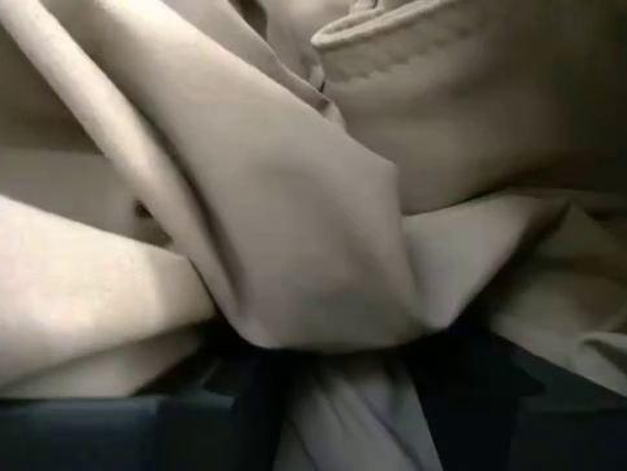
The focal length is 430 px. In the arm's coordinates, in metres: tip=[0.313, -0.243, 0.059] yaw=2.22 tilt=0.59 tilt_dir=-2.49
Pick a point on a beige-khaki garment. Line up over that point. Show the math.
Beige-khaki garment: pixel (328, 332)
Spot straight below the gripper: (345, 309)
Offset right in the image ≈ -0.006 m
Offset up in the image ≈ -0.007 m
Image right, in the arm's axes = (cos(yaw), sin(yaw)) = (cos(2.22), sin(2.22)) = (-0.605, 0.797)
Image up, in the arm's axes = (-sin(yaw), cos(yaw)) = (-0.797, -0.605)
Move = offset right * image right + offset up * image up = -0.006 * (-0.605, 0.797) + (-0.007) * (-0.797, -0.605) = (0.009, -0.001) m
Goal = tip + move = (0.313, -0.243) + (0.009, -0.001) = (0.322, -0.244) m
Length of the move = sqrt(0.009^2 + (-0.001)^2) = 0.009 m
Lined up before the move (within 0.02 m)? 0.009 < 0.02, so yes
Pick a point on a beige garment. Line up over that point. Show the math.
Beige garment: pixel (277, 236)
Spot straight below the gripper: (345, 309)
Offset right in the image ≈ -0.015 m
Offset up in the image ≈ 0.010 m
Image right, in the arm's axes = (cos(yaw), sin(yaw)) = (cos(2.22), sin(2.22)) = (-0.605, 0.797)
Image up, in the arm's axes = (-sin(yaw), cos(yaw)) = (-0.797, -0.605)
Move = offset right * image right + offset up * image up = -0.015 * (-0.605, 0.797) + 0.010 * (-0.797, -0.605) = (0.001, -0.018) m
Goal = tip + move = (0.313, -0.243) + (0.001, -0.018) = (0.314, -0.261) m
Length of the move = sqrt(0.001^2 + (-0.018)^2) = 0.018 m
Lined up before the move (within 0.02 m)? 0.018 < 0.02, so yes
